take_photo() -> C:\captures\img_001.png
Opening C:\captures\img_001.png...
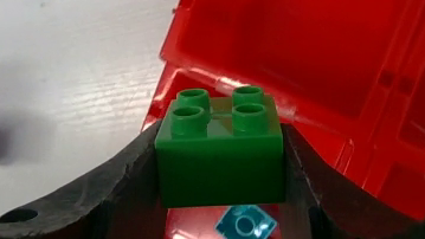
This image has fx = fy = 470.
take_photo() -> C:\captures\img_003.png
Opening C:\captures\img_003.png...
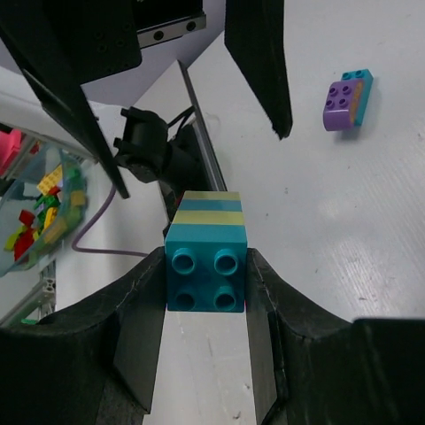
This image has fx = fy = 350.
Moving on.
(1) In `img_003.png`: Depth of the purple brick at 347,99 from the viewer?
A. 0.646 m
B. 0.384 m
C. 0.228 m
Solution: B. 0.384 m
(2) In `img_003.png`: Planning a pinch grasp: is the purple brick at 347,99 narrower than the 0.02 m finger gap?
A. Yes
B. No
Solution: B. No
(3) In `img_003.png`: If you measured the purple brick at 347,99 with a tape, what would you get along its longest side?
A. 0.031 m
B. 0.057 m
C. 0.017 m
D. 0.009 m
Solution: B. 0.057 m
